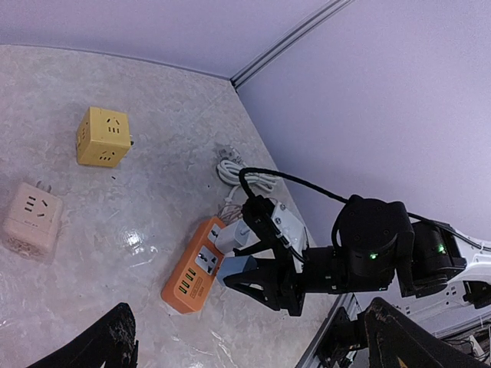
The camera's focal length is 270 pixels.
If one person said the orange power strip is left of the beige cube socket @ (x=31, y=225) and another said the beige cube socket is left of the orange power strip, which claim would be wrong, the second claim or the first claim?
The first claim.
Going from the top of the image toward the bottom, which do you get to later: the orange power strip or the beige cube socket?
The orange power strip.
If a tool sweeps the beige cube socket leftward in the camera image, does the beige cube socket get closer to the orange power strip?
No.
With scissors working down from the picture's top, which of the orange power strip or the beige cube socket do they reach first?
The beige cube socket.
